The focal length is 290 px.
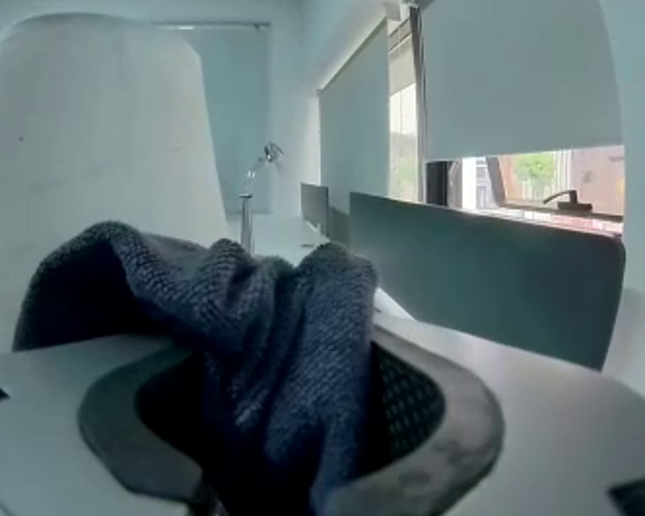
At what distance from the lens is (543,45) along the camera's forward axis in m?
0.410

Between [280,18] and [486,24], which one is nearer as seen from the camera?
[486,24]

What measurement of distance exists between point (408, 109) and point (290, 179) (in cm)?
157.3

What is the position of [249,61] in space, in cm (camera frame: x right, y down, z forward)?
(-61.5, -163.0, 203.4)

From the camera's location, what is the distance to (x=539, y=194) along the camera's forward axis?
904 mm

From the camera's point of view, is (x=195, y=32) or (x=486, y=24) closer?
(x=486, y=24)

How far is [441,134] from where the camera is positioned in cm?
83.4

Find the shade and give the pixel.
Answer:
(84, 175)

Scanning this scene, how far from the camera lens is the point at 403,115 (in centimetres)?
103.9

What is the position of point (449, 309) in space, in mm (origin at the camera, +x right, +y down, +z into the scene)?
(221, 96, 513)

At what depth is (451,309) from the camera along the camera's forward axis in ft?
1.665

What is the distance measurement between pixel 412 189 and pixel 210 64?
202.6 cm

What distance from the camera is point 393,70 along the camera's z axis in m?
0.989

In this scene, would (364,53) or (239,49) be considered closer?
(364,53)

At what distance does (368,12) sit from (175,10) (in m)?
1.946

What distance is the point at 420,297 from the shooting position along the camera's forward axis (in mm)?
612

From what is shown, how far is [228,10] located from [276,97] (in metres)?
0.915

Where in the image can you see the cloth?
(249, 359)

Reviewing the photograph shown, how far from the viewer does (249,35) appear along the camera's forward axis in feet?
6.400
